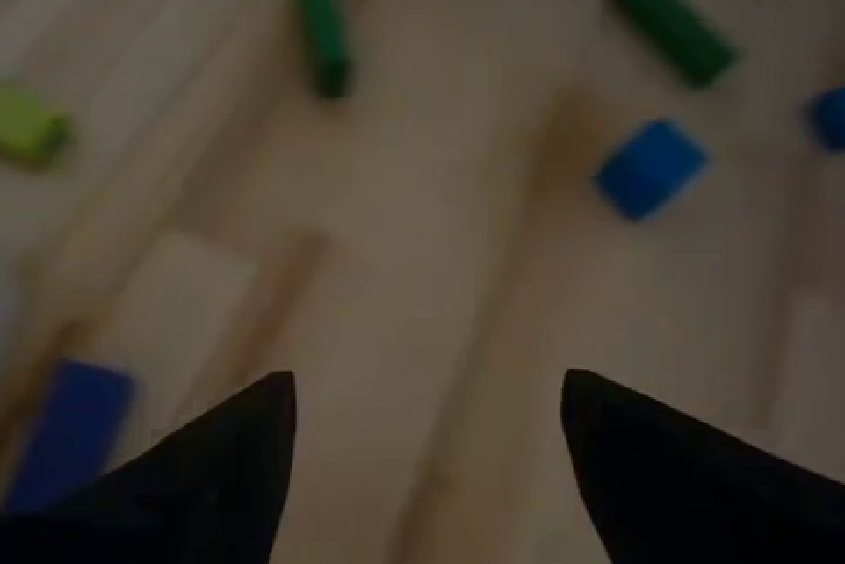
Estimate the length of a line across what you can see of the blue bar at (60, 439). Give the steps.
True span: about 2.6 cm
Edge pixels: (32, 427), (106, 459)
Span in pixels = sqrt((106 - 32)^2 + (459 - 427)^2) = 81 px
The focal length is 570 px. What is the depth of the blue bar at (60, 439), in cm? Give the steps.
Depth = focal length * true span / span in pixels = 570 * 2.6 / 81 = 18.3 cm
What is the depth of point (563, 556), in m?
0.217
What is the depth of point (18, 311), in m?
0.214
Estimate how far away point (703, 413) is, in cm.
24.5
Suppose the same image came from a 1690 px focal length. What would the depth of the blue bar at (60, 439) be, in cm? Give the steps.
Depth = focal length * true span / span in pixels = 1690 * 2.6 / 81 = 54.2 cm
